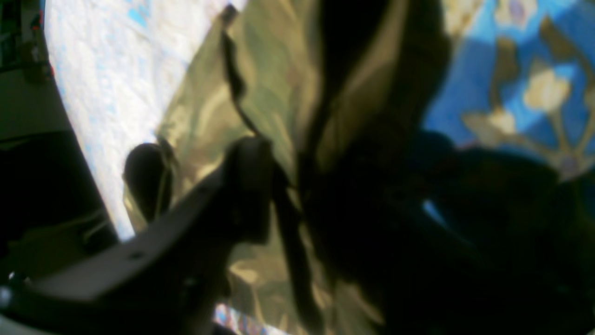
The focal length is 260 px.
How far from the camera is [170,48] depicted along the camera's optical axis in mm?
228

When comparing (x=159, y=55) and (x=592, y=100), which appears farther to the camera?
(x=159, y=55)

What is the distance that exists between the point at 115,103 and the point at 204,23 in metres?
0.30

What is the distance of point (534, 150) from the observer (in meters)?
0.08

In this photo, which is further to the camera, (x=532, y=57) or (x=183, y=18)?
(x=183, y=18)

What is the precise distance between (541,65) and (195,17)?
0.669 feet

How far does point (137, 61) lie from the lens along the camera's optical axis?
28.8 cm

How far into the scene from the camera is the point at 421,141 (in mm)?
94

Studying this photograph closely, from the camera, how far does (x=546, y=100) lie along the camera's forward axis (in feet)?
0.25

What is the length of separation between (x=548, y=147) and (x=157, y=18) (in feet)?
0.93

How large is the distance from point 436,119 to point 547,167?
0.121 ft

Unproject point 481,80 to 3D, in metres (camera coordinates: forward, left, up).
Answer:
(0.087, -0.063, 0.030)

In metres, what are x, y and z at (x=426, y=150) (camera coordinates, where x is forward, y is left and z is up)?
(0.093, -0.047, 0.006)

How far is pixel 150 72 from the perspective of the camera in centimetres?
27.1

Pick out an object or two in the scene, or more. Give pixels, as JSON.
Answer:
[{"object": "T-shirt", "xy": [279, 70]}]

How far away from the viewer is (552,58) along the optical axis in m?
0.07

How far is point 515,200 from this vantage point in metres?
0.08
